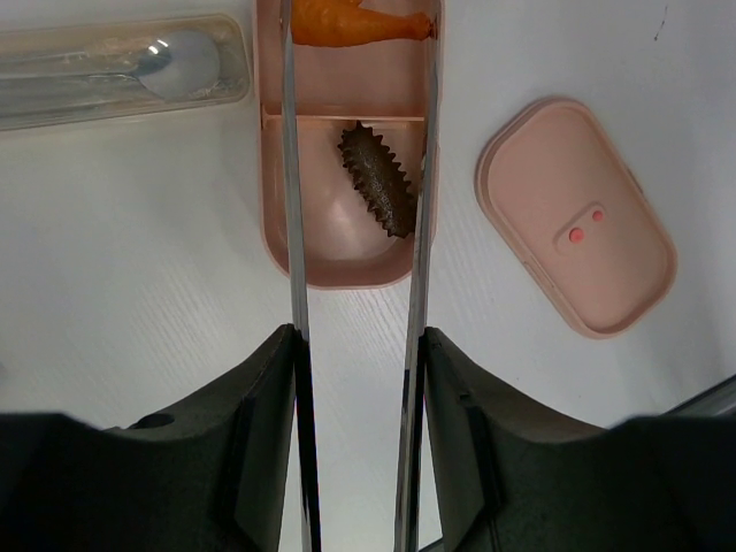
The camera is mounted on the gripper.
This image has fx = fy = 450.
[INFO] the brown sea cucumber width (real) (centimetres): 2.9
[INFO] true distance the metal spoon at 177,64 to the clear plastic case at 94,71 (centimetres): 4.5
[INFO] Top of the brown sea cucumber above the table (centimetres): 2.8
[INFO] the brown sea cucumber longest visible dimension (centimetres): 7.3
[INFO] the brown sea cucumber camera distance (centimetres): 27.1
